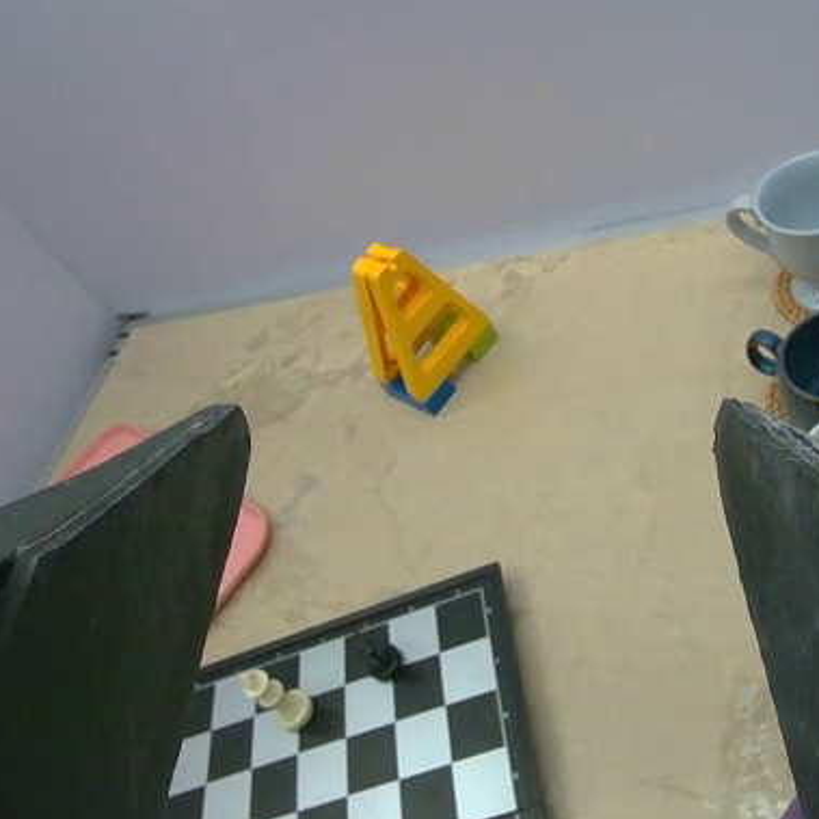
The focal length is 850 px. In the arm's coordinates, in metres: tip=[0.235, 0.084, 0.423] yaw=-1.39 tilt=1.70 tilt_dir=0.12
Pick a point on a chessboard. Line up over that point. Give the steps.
Chessboard: pixel (420, 748)
Spot straight below the gripper: below the picture
Gap right in the picture ≈ -0.211 m
Gap up in the picture ≈ 0.111 m
Picture right, in the arm's axes = (cos(yaw), sin(yaw)) = (cos(-1.39), sin(-1.39)) = (0.180, -0.984)
Picture up, in the arm's axes = (-sin(yaw), cos(yaw)) = (0.984, 0.180)
Move = gap right × picture right + gap up × picture up = -0.211 × (0.180, -0.984) + 0.111 × (0.984, 0.180) = (0.071, 0.228) m
New position = tip + move = (0.235, 0.084) + (0.071, 0.228) = (0.306, 0.312) m
Length of the move = √(0.071² + 0.228²) = 0.239 m
Lined up to begin with (within 0.02 m)? 0.239 ≥ 0.02, so no
